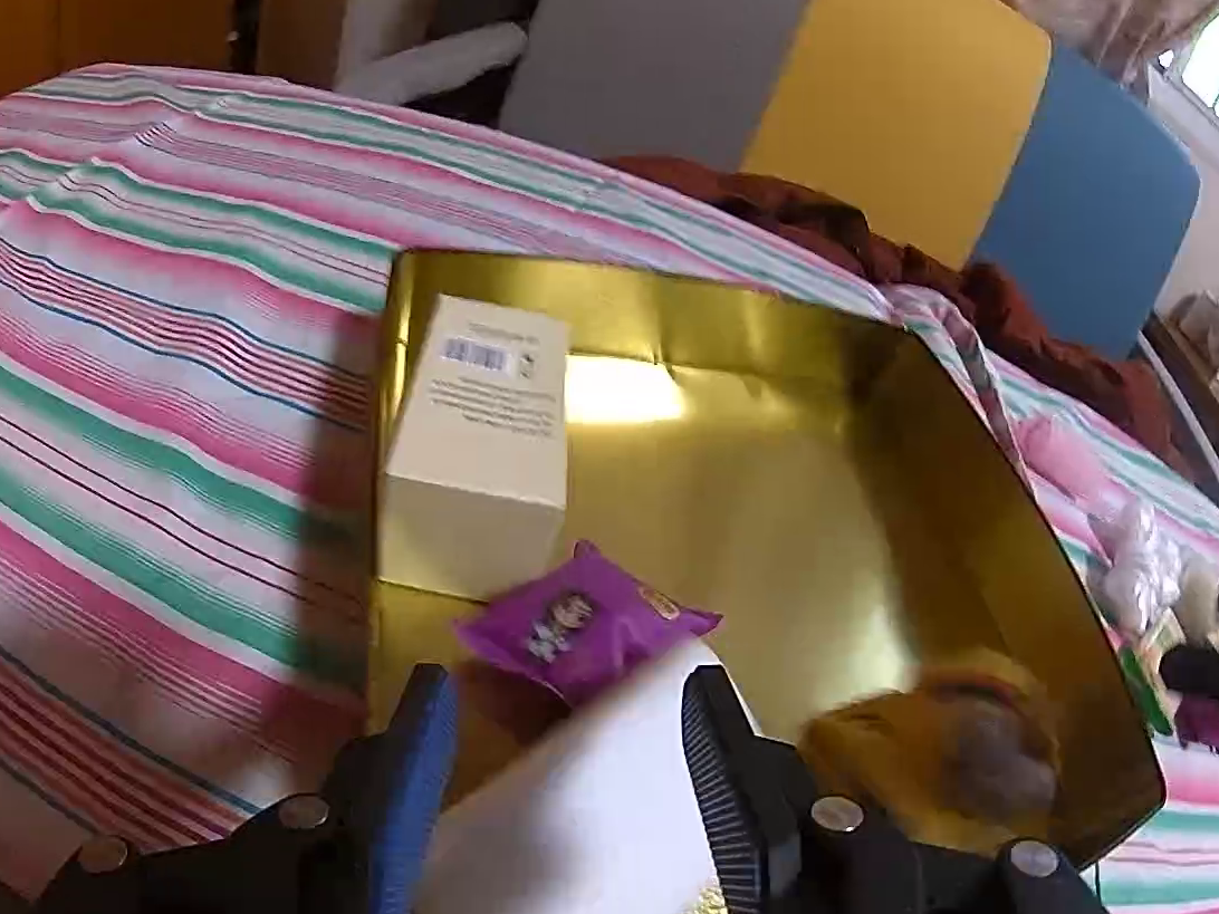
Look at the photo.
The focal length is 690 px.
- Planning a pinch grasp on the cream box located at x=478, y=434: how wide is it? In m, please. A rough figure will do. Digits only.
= 0.05
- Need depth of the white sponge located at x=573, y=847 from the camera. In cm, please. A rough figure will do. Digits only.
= 14
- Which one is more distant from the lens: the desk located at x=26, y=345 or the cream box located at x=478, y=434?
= desk
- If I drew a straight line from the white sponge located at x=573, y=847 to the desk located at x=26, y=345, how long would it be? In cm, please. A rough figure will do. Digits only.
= 31
